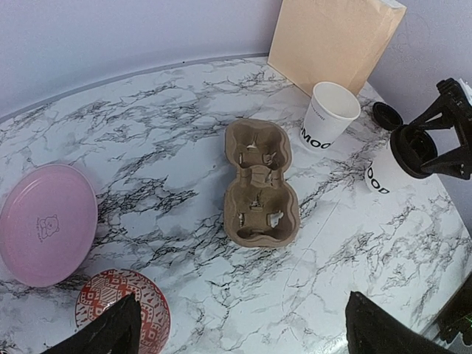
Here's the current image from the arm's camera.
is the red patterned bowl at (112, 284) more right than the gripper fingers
no
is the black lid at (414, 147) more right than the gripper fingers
yes
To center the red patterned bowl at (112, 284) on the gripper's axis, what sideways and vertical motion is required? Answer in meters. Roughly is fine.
left by 0.16, down by 0.14
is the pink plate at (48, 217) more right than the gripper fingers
no
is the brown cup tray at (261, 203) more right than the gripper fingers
yes
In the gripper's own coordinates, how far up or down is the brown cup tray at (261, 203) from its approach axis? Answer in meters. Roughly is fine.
down by 0.10
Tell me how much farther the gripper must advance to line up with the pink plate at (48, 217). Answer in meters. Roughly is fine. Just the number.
0.20
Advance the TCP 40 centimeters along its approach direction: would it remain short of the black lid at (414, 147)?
no
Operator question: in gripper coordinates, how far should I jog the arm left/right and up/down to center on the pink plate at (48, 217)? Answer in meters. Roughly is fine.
left by 0.31, down by 0.09
